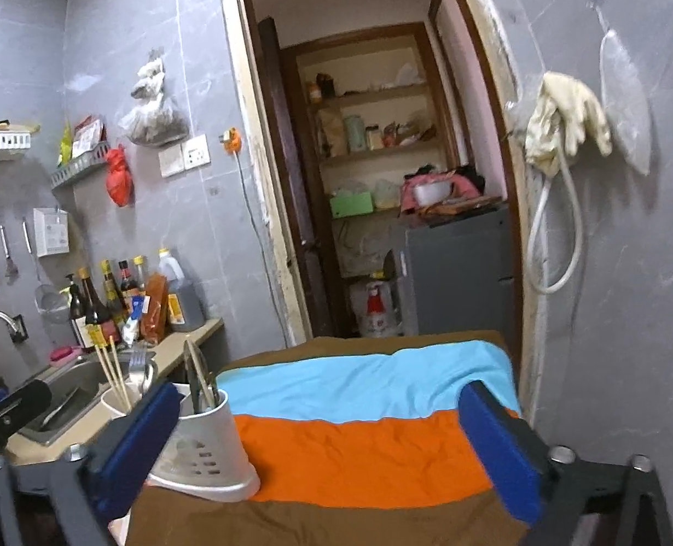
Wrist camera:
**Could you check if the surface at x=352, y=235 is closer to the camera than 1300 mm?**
No.

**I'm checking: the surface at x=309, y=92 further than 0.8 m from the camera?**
Yes.

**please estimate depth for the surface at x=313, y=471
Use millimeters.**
346 mm or so.

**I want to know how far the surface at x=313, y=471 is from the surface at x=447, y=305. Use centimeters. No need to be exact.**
Approximately 103 cm.

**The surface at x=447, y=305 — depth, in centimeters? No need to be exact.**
About 126 cm.

